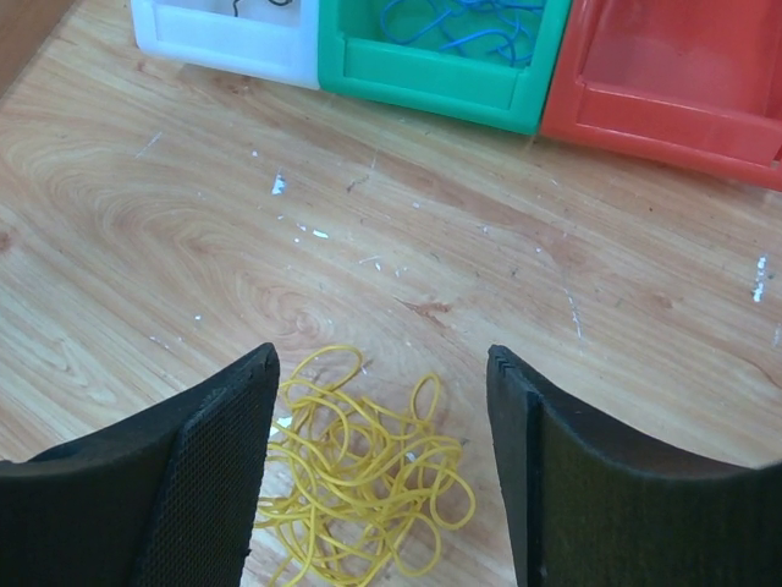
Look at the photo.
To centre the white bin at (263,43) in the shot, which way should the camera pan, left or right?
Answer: left
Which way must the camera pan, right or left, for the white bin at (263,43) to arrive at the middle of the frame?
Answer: left
